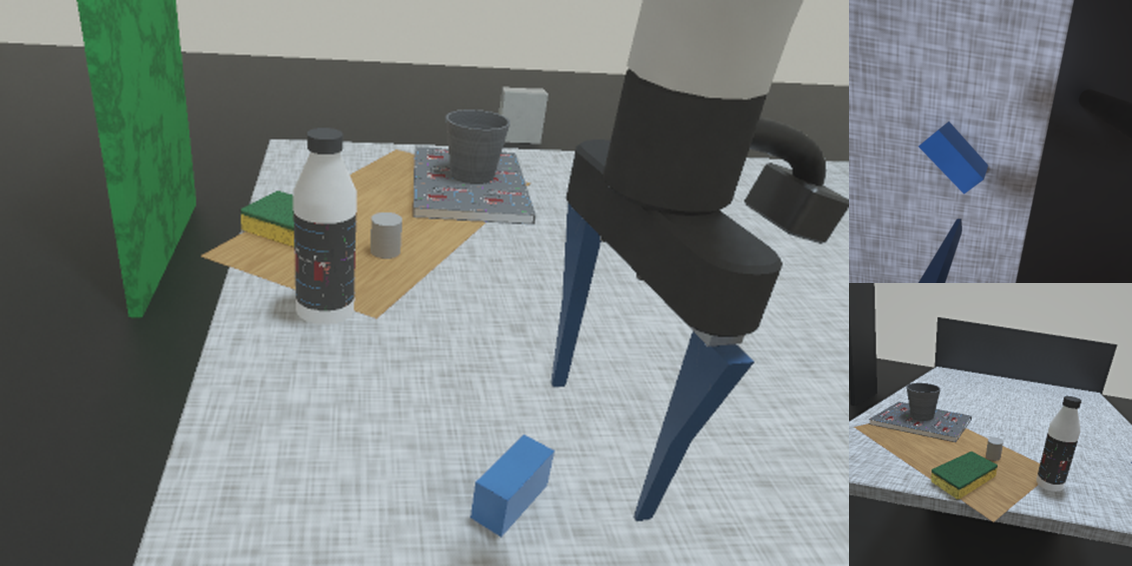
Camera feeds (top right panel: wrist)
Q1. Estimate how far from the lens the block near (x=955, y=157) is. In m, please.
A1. About 0.220 meters

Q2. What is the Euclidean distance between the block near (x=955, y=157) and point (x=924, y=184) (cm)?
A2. About 7.2 centimeters

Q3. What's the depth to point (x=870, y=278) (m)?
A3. About 0.321 meters

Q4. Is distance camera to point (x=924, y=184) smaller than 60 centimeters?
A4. Yep

